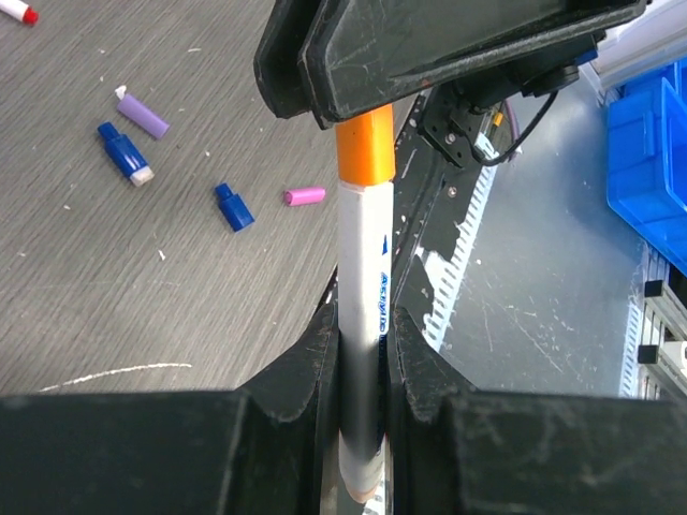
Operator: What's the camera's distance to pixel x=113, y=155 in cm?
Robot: 28.5 centimeters
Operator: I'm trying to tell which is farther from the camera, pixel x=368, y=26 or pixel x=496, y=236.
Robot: pixel x=496, y=236
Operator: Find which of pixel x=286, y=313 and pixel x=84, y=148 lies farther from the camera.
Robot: pixel x=286, y=313
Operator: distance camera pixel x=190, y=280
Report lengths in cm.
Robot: 30.6 centimeters
